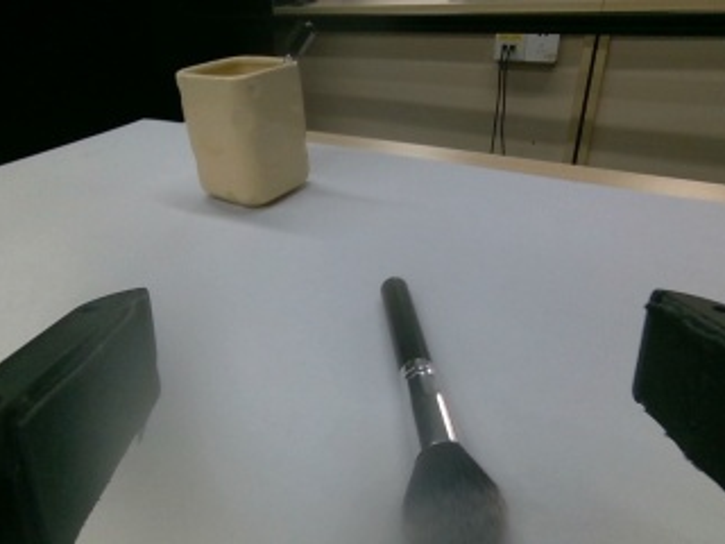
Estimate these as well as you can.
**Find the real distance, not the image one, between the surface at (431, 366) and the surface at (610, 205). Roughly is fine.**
approximately 10 inches

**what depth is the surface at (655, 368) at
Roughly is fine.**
approximately 3 inches

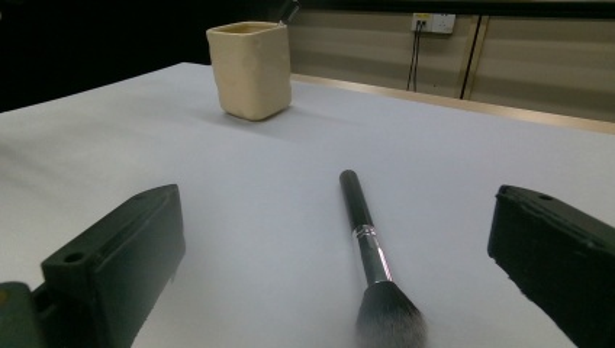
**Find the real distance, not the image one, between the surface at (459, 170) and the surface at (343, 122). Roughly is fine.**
approximately 6 inches

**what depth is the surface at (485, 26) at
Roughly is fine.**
approximately 50 inches

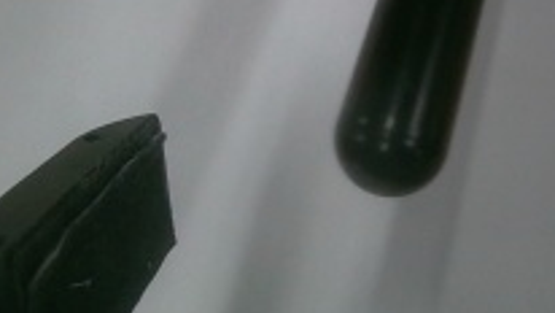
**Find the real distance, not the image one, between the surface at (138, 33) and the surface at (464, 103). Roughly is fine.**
approximately 4 inches

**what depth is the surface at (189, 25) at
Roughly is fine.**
approximately 7 inches

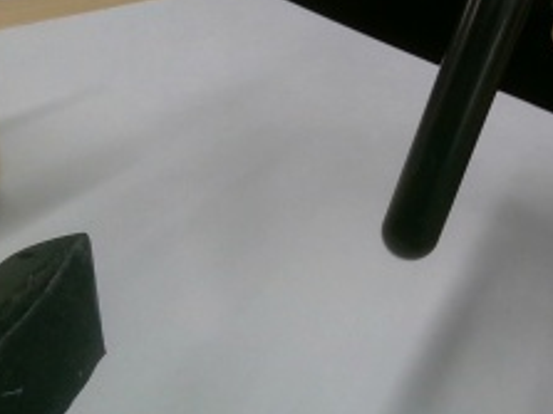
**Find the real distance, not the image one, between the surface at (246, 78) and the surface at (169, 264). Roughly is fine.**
approximately 9 inches

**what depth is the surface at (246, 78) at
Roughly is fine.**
approximately 17 inches

